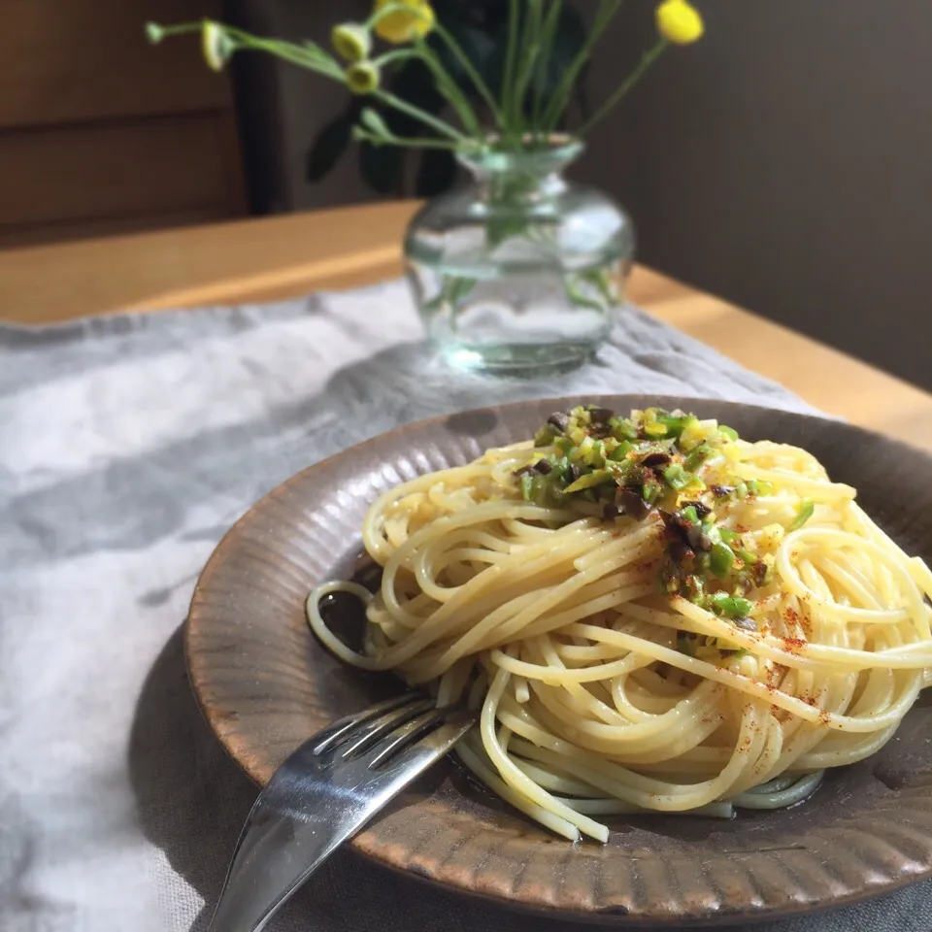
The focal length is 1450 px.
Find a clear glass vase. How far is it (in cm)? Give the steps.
Position in the image: (519, 262)
Edges: (467, 367), (580, 142)
Size in the image = √((580 − 467)² + (367 − 142)²) = 252 px
Real size ≈ 11.0 cm
Depth = focal length × real size / size in the image = 1450 × 11.0 / 252 = 63.3 cm
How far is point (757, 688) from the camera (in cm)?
42.1
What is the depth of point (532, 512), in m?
0.47
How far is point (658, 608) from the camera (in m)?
0.45
